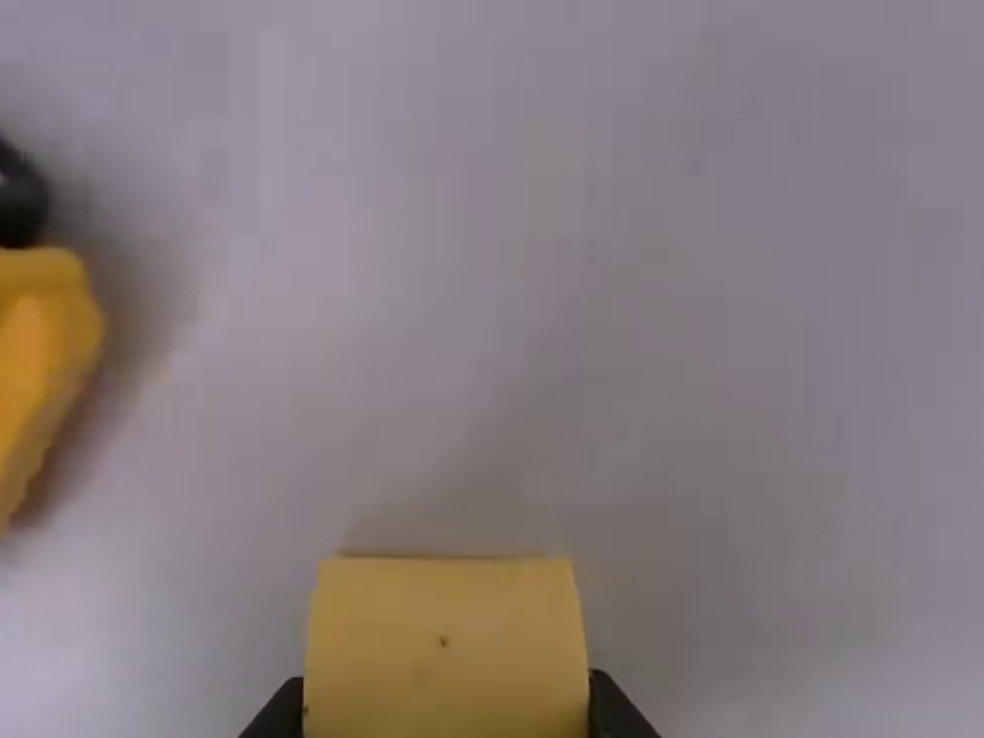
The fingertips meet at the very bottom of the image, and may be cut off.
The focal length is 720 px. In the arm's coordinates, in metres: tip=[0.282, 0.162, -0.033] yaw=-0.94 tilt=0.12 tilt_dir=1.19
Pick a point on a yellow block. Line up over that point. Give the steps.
Yellow block: at (446, 665)
Going straight down, the gripper lands at: (443, 714)
Error right in the image: about 0.002 m
Error up in the image: about 0.016 m
Image right, in the arm's axes = (cos(yaw), sin(yaw)) = (cos(-0.94), sin(-0.94)) = (0.590, -0.808)
Image up, in the arm's axes = (-sin(yaw), cos(yaw)) = (0.808, 0.590)
Move = error right * image right + error up * image up = 0.002 * (0.590, -0.808) + 0.016 * (0.808, 0.590) = (0.014, 0.008) m
Goal = tip + move = (0.282, 0.162) + (0.014, 0.008) = (0.296, 0.170) m
Length of the move = sqrt(0.014^2 + 0.008^2) = 0.016 m
Already lined up (within 0.02 m)? 0.016 < 0.02, so yes
